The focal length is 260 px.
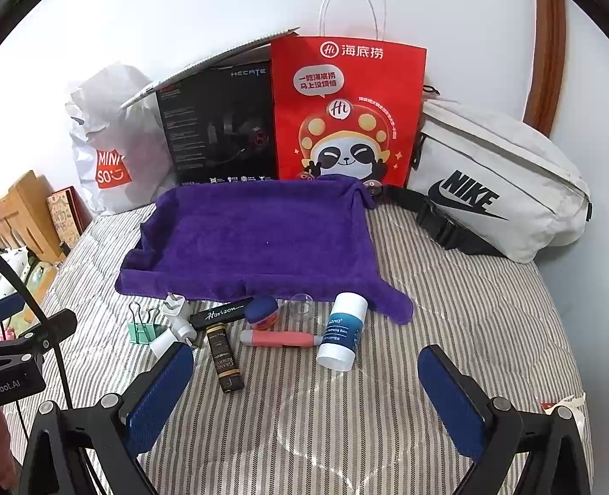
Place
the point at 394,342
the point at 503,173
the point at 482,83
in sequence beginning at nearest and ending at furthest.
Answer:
the point at 394,342 < the point at 503,173 < the point at 482,83

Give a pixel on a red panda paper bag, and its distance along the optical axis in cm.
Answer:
[348,111], 36.4 cm

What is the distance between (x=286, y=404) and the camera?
0.215 m

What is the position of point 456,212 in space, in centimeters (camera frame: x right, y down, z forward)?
(24.9, -6.2, 37.8)

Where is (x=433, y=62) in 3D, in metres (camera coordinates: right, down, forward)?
(0.239, -0.355, 0.362)

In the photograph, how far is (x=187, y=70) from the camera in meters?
0.264

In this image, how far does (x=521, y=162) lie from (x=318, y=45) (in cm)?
33.1

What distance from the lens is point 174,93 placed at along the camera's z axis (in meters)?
0.355

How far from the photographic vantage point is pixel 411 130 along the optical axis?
37.1 centimetres

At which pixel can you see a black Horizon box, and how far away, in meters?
(221, 312), 0.279 meters

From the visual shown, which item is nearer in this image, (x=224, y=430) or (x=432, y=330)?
(x=224, y=430)

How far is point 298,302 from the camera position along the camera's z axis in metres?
0.300

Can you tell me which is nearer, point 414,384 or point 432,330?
point 414,384

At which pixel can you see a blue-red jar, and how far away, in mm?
[261, 310], 256 mm

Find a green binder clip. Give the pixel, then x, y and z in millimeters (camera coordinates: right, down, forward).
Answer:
(142,327), at (-193, 91, 259)

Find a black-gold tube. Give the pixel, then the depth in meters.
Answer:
(226, 357), 0.242 meters

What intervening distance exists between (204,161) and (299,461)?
18.97 inches

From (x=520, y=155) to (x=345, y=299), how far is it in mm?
321

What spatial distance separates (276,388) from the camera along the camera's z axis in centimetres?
22.8

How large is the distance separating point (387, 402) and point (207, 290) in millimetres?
231

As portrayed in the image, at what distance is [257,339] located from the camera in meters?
0.256

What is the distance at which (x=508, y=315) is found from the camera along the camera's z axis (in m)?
0.270

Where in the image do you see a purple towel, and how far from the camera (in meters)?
[254, 244], 0.368 meters
